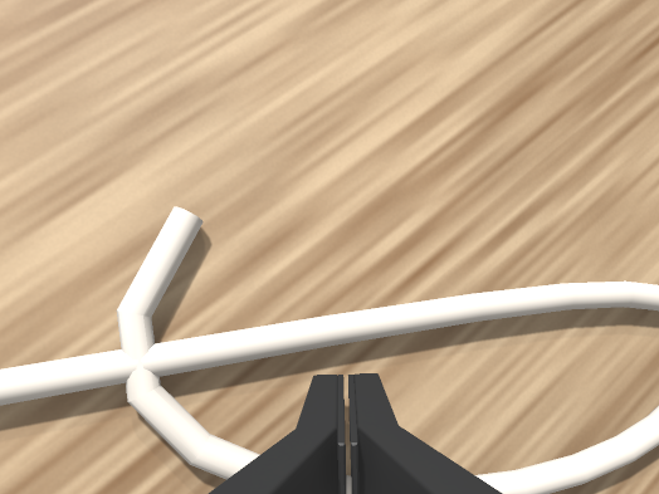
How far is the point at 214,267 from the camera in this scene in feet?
0.382

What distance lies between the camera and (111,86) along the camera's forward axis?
0.117 meters

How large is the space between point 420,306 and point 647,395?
0.066m

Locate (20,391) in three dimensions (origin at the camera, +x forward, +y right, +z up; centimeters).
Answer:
(10.0, -5.4, -2.6)

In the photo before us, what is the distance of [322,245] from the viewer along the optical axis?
0.122 m

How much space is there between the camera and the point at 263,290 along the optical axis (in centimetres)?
11.8

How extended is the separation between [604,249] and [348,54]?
0.263 feet

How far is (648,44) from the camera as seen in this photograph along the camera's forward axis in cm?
15.2

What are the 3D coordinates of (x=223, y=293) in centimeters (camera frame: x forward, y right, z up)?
(11.6, -2.2, -1.0)

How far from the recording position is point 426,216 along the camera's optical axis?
12.9 centimetres

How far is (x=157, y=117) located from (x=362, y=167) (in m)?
0.046

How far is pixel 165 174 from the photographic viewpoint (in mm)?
117

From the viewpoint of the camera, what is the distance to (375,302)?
4.85 inches

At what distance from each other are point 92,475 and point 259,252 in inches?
2.09

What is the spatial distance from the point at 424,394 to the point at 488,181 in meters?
0.053

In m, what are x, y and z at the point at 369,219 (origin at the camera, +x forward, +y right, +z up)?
(0.126, 0.009, 0.006)

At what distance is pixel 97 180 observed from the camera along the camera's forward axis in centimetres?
11.4
